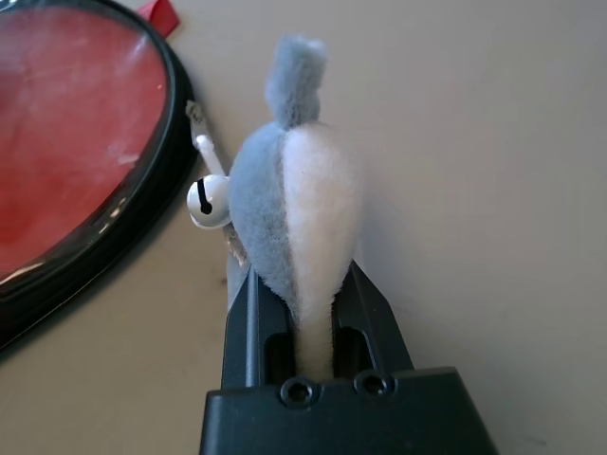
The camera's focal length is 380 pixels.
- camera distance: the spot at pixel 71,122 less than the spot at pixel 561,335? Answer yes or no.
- no
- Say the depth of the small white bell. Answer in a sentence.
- I'd estimate 13.6 cm.
